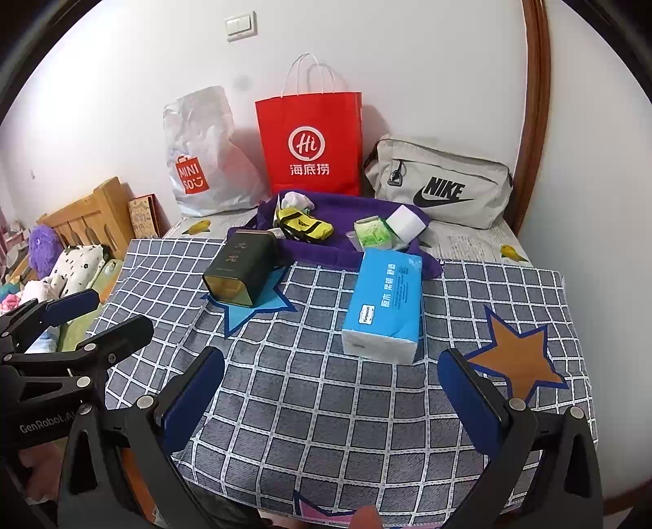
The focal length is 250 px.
The purple towel at column 326, row 252 lies at a distance from the blue tissue pack at column 387, row 301 of about 6.2 inches.
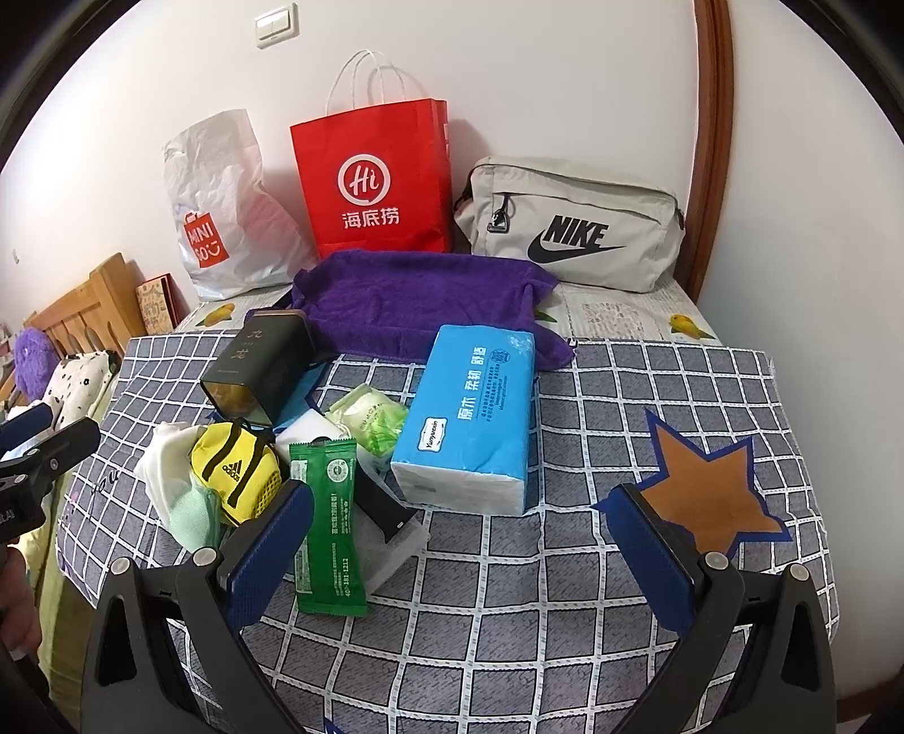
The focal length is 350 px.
The blue tissue pack at column 472, row 418 lies at a distance from the pale green packet at column 370, row 420 of about 4.0 inches.
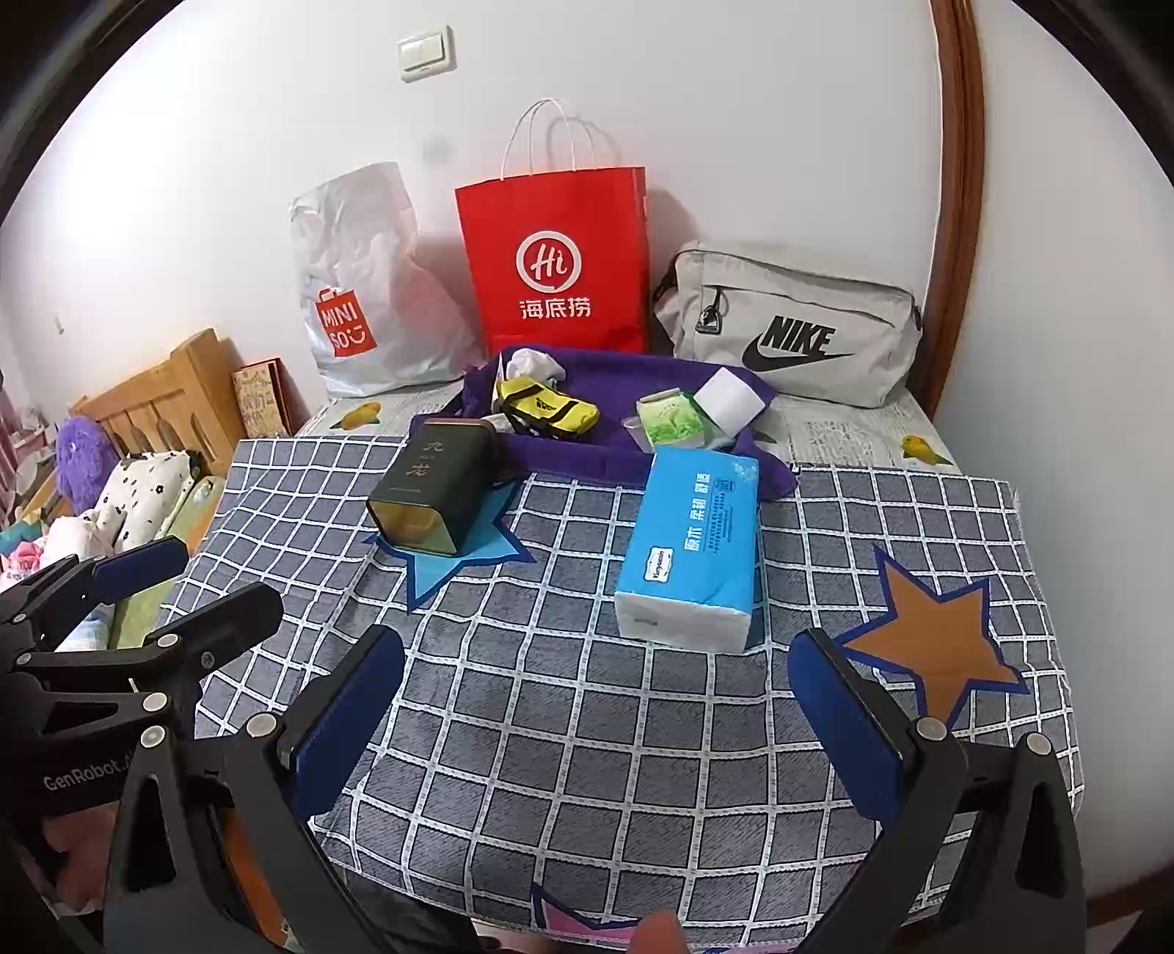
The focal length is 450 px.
The blue soft tissue pack at column 694, row 547 lies at a distance from the green packet at column 668, row 421 of about 7.4 inches.
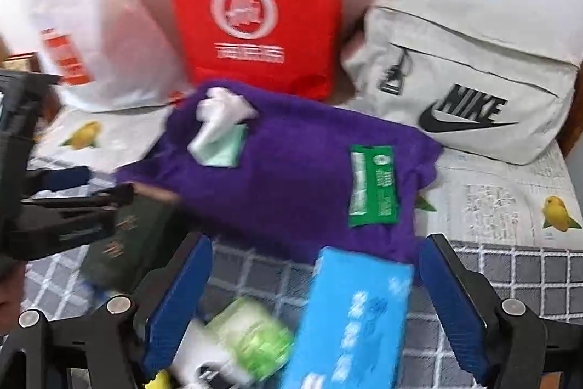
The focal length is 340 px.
The red paper bag at column 255, row 5 lies at a distance from the beige Nike bag at column 462, row 89 of about 11.3 inches.
